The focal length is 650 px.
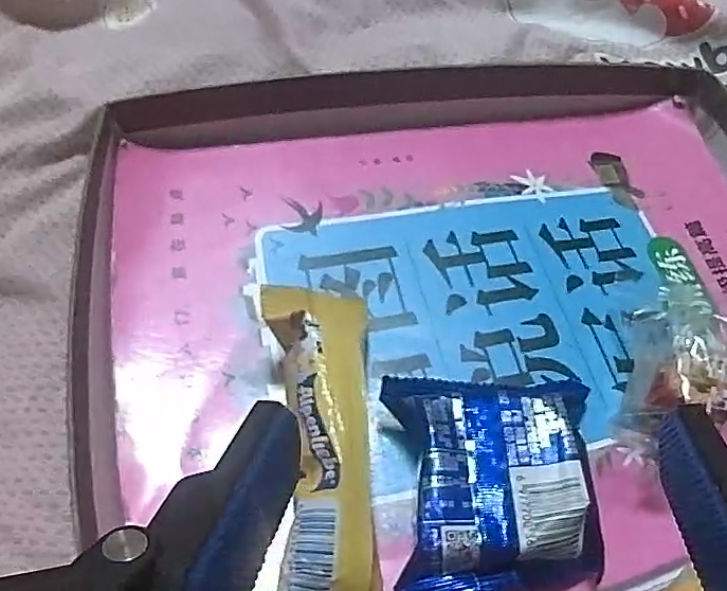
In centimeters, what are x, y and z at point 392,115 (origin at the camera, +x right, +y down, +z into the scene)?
(1.2, -8.0, 28.7)

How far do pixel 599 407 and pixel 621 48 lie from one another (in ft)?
0.75

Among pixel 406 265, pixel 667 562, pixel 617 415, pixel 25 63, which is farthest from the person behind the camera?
pixel 25 63

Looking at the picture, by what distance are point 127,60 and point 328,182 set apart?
0.13 meters

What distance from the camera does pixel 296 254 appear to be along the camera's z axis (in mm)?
249

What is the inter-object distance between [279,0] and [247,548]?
0.31 meters

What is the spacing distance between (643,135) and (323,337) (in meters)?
0.20

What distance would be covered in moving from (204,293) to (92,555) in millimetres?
162

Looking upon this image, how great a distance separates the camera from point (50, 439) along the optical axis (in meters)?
0.20

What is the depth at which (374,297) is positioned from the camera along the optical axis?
0.789 ft

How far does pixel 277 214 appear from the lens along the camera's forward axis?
0.26m

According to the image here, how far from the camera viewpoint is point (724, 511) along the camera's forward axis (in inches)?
3.15

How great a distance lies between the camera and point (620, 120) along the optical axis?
0.992 ft

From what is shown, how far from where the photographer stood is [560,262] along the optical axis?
253 mm

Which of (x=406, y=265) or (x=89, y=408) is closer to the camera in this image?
(x=89, y=408)

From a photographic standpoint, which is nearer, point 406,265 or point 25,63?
point 406,265

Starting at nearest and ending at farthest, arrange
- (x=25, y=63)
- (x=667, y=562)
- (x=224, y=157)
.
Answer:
(x=667, y=562)
(x=224, y=157)
(x=25, y=63)

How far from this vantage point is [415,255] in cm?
25.2

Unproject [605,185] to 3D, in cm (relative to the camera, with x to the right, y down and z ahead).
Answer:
(10.9, -4.9, 27.9)

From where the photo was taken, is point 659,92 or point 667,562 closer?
point 667,562

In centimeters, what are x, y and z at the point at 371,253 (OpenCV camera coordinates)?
(0.3, -1.6, 25.2)

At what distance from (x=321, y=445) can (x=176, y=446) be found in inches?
2.18

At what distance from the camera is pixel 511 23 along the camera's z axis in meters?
0.34
